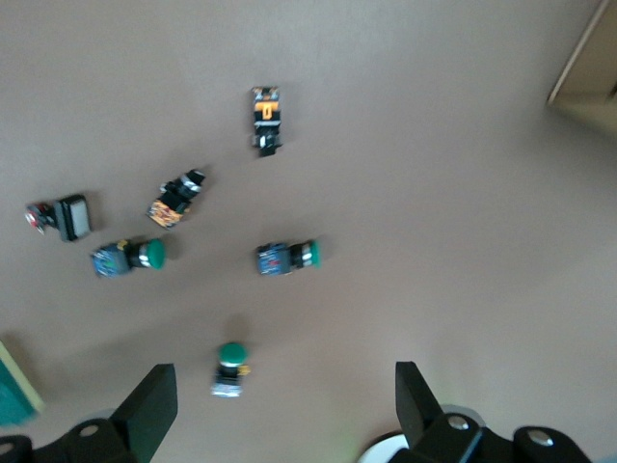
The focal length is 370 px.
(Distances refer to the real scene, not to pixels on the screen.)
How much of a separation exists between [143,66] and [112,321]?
13.12 inches

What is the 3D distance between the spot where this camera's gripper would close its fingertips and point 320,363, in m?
0.435

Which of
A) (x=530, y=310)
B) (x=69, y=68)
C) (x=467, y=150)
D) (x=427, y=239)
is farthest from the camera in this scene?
(x=530, y=310)

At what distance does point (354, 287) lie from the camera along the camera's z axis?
0.535 metres

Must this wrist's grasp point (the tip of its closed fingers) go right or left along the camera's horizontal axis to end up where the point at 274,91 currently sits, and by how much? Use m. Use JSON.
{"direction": "left", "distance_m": 0.029}

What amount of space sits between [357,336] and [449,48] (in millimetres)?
407

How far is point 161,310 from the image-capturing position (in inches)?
20.13

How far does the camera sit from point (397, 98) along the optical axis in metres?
0.452

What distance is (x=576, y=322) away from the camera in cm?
60.9

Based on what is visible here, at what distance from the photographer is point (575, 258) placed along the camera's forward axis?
56.5 centimetres

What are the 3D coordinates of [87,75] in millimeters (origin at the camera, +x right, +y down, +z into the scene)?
(-244, -172, 404)

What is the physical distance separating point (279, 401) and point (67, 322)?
12.94 inches

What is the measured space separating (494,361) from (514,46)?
474mm

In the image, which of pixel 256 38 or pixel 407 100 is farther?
pixel 407 100

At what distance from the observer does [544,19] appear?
44.0 cm

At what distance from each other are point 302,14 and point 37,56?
0.939 feet

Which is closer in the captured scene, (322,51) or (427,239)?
(322,51)

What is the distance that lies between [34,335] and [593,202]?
806mm

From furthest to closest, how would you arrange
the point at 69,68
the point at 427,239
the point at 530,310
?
the point at 530,310 > the point at 427,239 > the point at 69,68

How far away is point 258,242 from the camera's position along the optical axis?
0.494 m

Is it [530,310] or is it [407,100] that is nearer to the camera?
[407,100]

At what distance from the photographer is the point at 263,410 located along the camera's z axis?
1.947 feet

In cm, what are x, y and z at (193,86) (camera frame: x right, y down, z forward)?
(-13.3, -16.6, 42.0)

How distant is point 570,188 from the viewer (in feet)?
1.713

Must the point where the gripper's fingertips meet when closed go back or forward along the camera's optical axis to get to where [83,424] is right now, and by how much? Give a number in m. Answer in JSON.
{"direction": "back", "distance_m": 0.060}

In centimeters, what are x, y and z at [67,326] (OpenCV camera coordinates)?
(-33.2, 12.7, 50.3)

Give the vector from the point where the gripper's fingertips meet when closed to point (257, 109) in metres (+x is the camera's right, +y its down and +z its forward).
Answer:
(-0.047, -0.194, 0.242)
